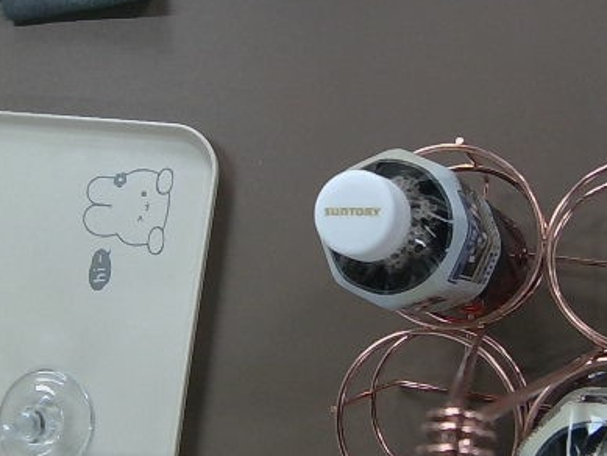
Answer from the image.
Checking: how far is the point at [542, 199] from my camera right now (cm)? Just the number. 44.0
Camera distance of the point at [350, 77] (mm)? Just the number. 483
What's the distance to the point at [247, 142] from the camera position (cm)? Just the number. 49.7
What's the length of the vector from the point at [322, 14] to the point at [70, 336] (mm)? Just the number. 278
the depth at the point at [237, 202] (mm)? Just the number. 494
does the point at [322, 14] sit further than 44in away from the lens Nope.
